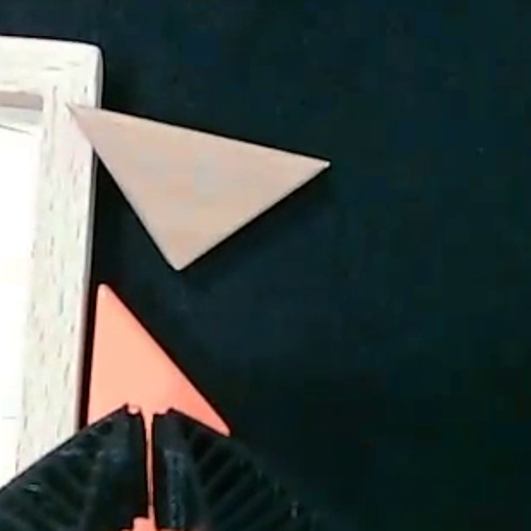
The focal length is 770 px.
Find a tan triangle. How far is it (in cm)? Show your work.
Position in the image: (188, 176)
Opposite edges: (171, 264), (201, 132)
Apparent size = √((201 - 171)² + (264 - 132)²) = 135 px
Physical size ≈ 2.6 cm
Depth = focal length · physical size / apparent size = 770 · 2.6 / 135 = 14.8 cm
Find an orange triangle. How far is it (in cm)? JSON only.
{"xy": [140, 368], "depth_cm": 14.8}
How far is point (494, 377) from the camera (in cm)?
15.2
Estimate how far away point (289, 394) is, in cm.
14.9
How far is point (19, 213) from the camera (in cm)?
14.7
